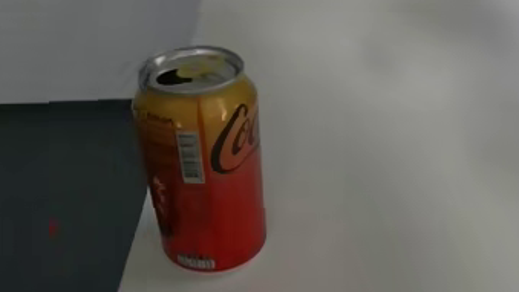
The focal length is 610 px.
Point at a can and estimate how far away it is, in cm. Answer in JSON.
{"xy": [199, 127], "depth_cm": 29.3}
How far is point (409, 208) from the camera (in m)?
0.41
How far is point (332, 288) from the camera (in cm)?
35.0
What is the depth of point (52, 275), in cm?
144.1
